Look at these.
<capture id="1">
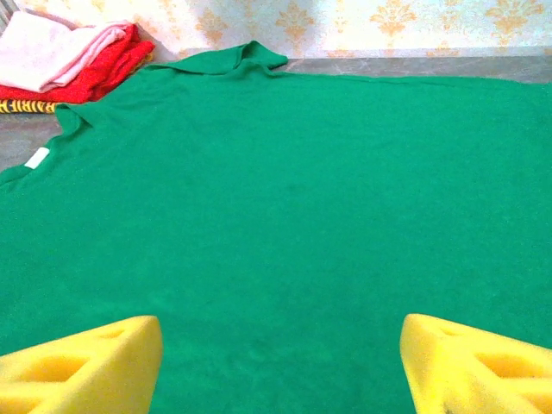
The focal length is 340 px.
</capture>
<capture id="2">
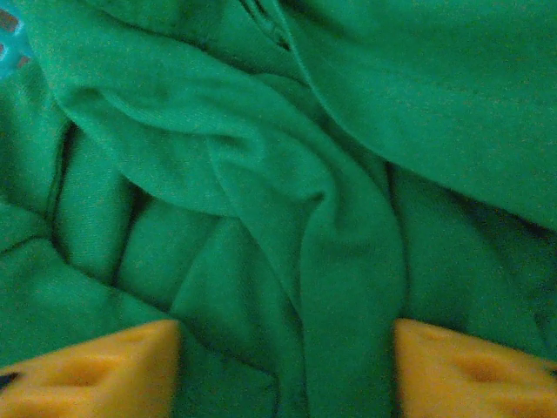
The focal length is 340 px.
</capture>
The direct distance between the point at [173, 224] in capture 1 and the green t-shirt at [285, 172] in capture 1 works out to 0.115 m.
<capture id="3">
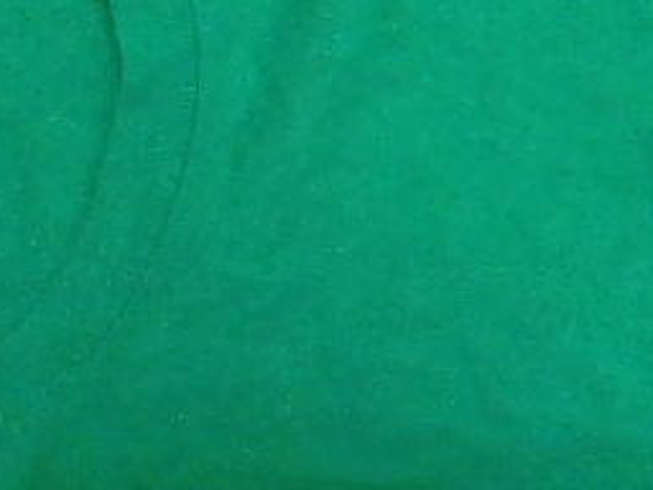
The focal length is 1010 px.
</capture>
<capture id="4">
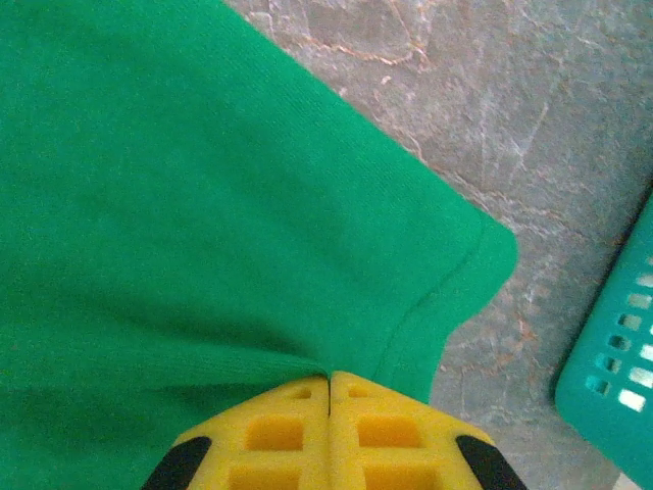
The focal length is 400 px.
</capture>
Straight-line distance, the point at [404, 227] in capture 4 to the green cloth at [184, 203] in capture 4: 0.060 m.
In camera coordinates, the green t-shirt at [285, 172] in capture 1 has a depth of 0.329 m.
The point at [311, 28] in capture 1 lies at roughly 0.504 m from the camera.
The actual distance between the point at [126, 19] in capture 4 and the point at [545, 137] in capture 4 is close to 0.140 m.
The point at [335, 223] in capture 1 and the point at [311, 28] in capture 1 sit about 0.360 m from each other.
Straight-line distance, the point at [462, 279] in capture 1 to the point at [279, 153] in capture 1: 0.205 m.
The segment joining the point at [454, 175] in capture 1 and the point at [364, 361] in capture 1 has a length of 0.181 m.
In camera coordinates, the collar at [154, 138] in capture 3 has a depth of 0.253 m.
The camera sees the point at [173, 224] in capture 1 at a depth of 0.305 m.
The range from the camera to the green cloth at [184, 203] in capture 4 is 0.083 m.
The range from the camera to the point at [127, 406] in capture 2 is 0.063 m.
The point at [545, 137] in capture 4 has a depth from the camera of 0.148 m.
